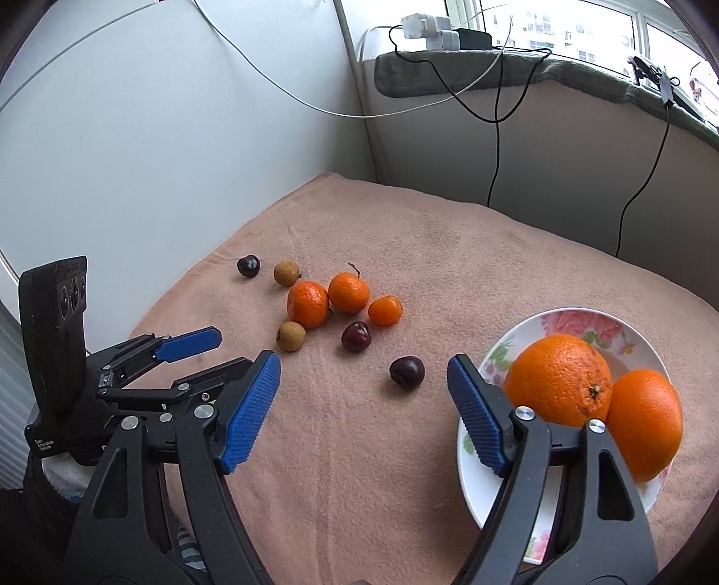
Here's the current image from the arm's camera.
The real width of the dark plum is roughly 2.5 cm.
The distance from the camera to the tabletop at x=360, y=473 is 15.1 cm.
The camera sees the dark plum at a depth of 18.1 cm.
